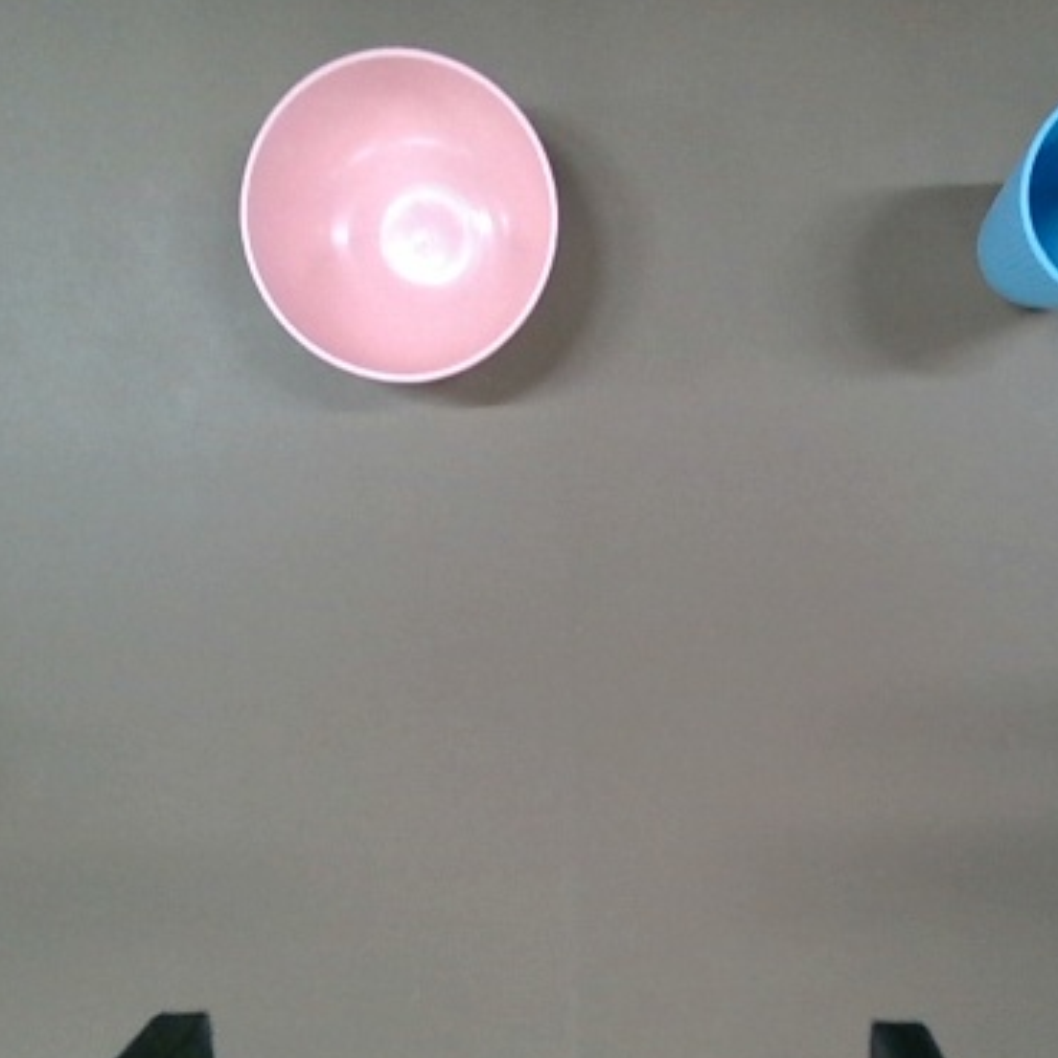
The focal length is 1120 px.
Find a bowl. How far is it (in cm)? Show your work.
Location: (398, 188)
Edges: (399, 50), (399, 380)
Apparent span = 380 − 50 = 330 px
Physical span ≈ 13.5 cm
Depth = focal length × physical span / apparent span = 1120 × 13.5 / 330 = 45.8 cm
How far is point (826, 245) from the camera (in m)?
0.514
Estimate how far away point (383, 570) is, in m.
0.545
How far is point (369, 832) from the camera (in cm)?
56.5
